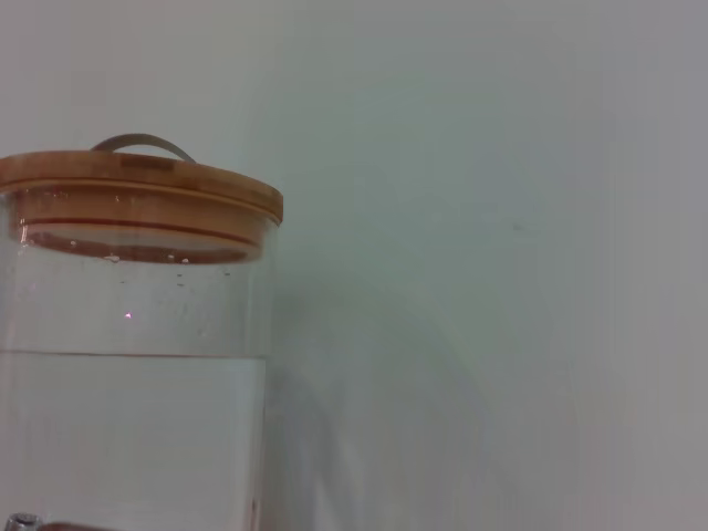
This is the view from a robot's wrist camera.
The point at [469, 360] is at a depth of 15.8 in.
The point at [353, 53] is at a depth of 18.9 in.
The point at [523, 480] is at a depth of 14.9 in.
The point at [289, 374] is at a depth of 18.4 in.
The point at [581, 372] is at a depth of 14.6 in.
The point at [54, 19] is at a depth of 25.8 in.
